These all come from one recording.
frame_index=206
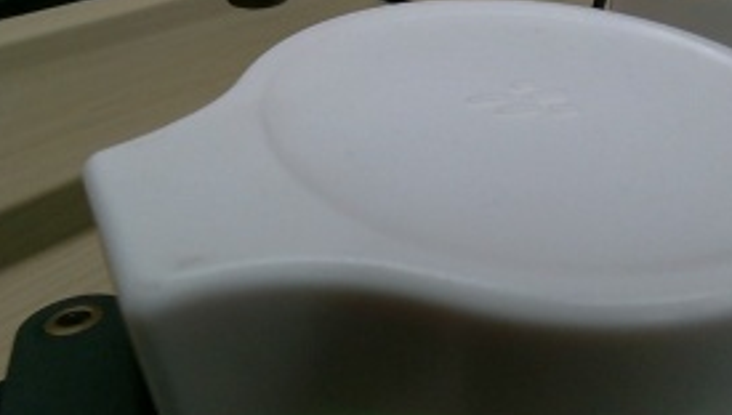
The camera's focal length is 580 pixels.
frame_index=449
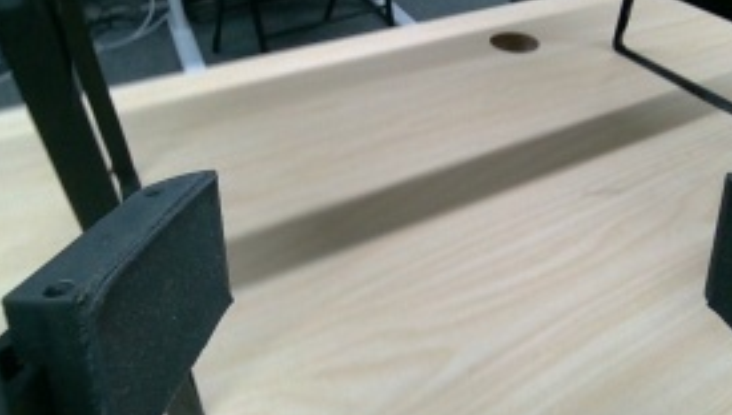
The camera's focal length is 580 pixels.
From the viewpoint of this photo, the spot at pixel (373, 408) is 0.22 m away.
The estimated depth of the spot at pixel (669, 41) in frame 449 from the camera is 0.51 m.
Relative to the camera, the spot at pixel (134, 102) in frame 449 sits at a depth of 0.42 m.
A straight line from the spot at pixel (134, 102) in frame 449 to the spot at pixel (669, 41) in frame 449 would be 0.46 m long.
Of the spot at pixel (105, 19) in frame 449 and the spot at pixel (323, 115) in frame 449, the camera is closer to the spot at pixel (323, 115) in frame 449.
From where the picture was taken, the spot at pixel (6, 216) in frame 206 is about 0.25 m away.
